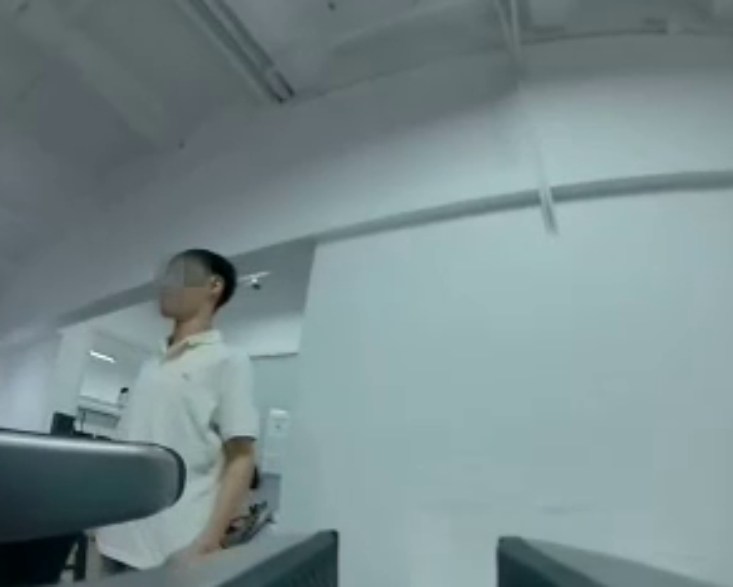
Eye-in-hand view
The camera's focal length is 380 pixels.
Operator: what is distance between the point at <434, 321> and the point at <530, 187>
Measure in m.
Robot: 0.6
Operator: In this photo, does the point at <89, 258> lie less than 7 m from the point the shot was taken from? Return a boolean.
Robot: true
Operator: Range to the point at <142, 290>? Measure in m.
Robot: 2.4
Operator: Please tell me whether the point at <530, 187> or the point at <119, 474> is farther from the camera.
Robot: point at <530, 187>
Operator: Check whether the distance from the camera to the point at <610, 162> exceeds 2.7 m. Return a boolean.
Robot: false
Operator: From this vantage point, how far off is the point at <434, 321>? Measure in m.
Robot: 1.3
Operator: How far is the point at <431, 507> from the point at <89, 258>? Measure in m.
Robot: 3.5
